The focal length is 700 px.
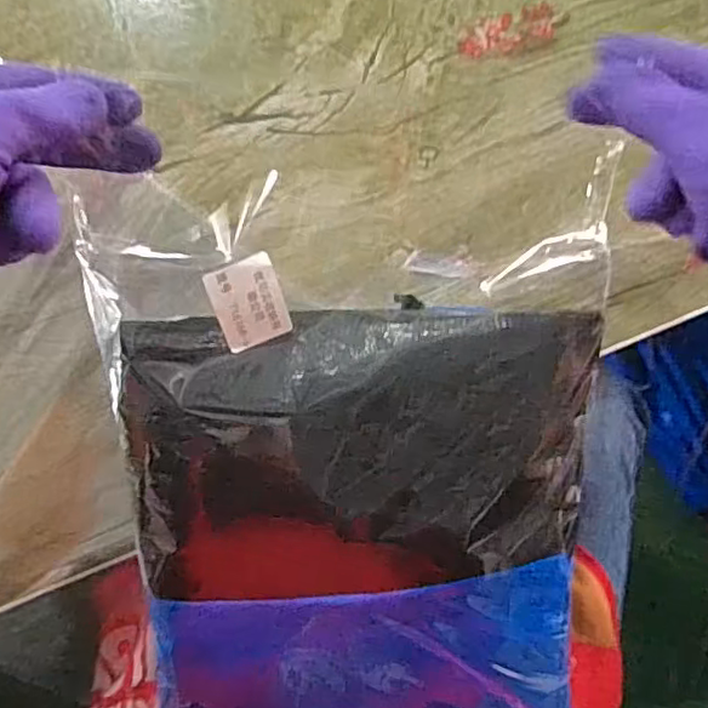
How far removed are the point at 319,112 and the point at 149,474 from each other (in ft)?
0.849

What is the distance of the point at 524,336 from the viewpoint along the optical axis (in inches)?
14.15

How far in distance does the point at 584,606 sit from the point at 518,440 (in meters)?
0.157

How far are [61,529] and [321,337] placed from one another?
0.767ft

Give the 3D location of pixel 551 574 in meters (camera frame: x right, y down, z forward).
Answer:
(0.108, 0.123, 0.370)

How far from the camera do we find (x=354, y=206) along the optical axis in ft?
1.481

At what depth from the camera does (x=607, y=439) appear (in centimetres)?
45.4

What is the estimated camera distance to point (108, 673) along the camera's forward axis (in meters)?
0.502

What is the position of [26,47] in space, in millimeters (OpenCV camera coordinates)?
(-205, -186, 460)

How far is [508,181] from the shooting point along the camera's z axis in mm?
459

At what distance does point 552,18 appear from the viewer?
480 millimetres

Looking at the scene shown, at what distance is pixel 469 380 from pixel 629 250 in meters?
0.171

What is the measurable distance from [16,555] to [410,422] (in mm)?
267

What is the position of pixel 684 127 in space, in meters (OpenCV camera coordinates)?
(0.145, -0.096, 0.318)

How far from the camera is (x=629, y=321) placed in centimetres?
45.0

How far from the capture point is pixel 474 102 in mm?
467

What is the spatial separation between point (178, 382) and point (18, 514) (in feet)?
0.639

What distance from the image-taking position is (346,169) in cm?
45.6
